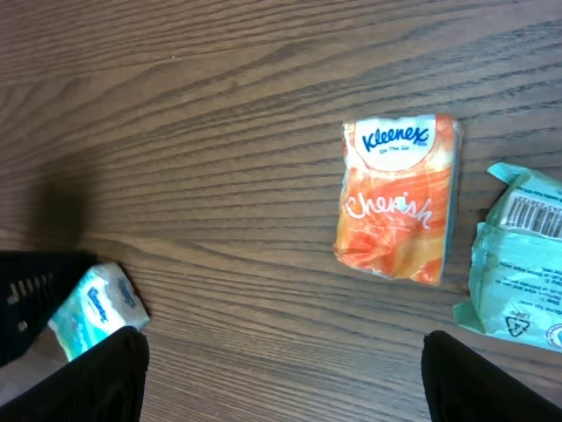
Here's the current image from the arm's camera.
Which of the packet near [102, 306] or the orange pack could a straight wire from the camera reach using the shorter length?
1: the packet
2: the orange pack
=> 2
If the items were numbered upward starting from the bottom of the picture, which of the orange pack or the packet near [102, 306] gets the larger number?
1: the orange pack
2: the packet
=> 1
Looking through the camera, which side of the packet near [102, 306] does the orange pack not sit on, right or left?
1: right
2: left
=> 2
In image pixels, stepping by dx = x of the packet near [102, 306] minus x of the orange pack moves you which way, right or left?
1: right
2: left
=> 2
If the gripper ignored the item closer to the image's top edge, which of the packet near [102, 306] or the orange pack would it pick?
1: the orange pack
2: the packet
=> 2
